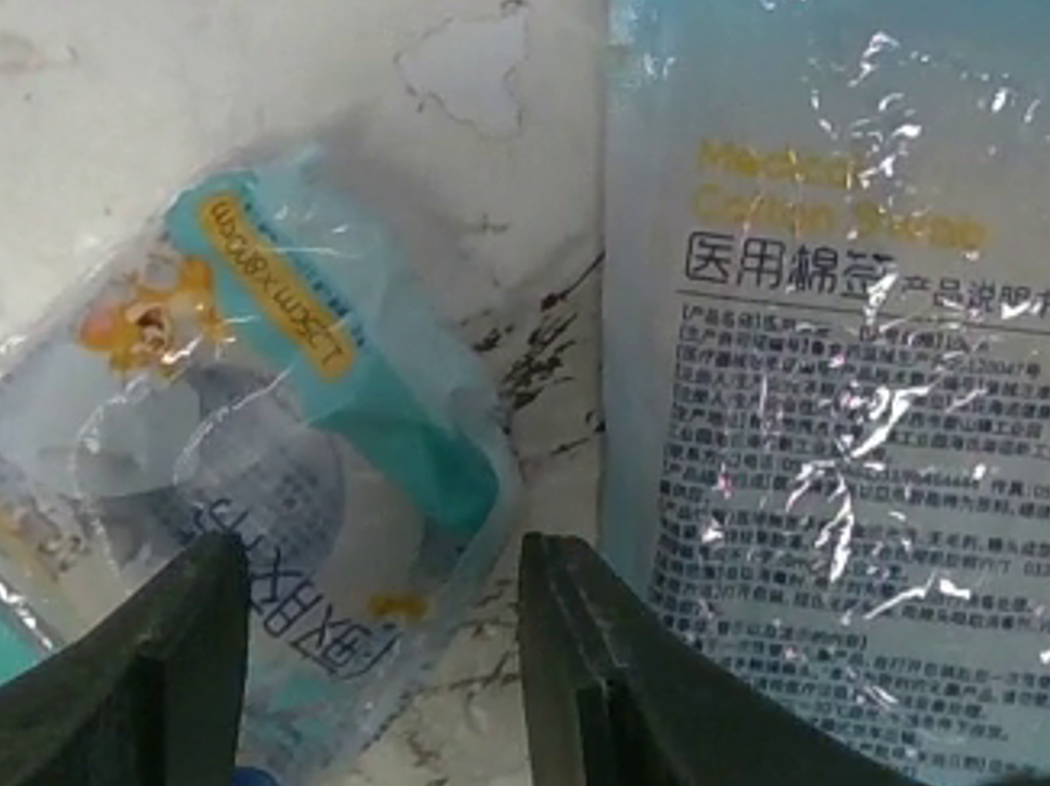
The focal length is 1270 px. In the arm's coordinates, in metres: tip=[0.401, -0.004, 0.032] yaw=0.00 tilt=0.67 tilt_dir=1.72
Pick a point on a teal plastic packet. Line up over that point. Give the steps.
Teal plastic packet: at (259, 381)
Going straight down, the gripper lands at: (382, 557)
Gap right in the picture ~ -0.014 m
Gap up in the picture ~ 0.021 m
Picture right, in the arm's axes = (cos(yaw), sin(yaw)) = (cos(0.00), sin(0.00)) = (1.000, 0.000)
Picture up, in the arm's axes = (-sin(yaw), cos(yaw)) = (0.000, 1.000)
Move = gap right * picture right + gap up * picture up = -0.014 * (1.000, 0.000) + 0.021 * (0.000, 1.000) = (-0.014, 0.021) m
Target = tip + move = (0.401, -0.004) + (-0.014, 0.021) = (0.387, 0.017) m
Distance to move = sqrt((-0.014)**2 + 0.021**2) = 0.025 m
Lined up already (within 0.02 m)? 0.025 >= 0.02, so no
